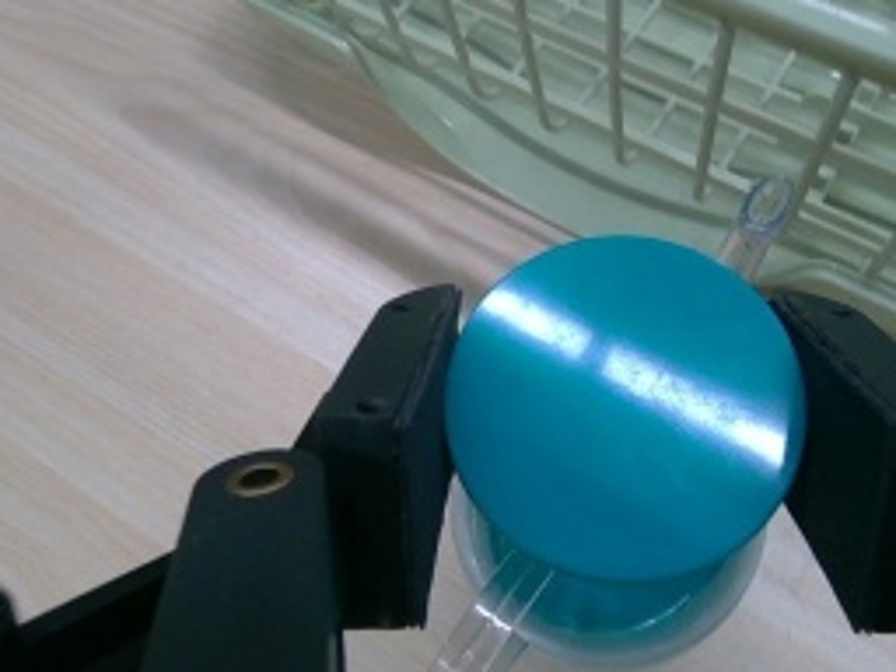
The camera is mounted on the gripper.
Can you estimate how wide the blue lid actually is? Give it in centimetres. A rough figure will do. About 4 cm.
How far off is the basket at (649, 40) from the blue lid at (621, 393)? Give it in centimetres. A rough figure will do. About 27 cm.
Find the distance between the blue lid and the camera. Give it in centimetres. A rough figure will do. About 8 cm.
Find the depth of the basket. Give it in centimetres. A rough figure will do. About 32 cm.
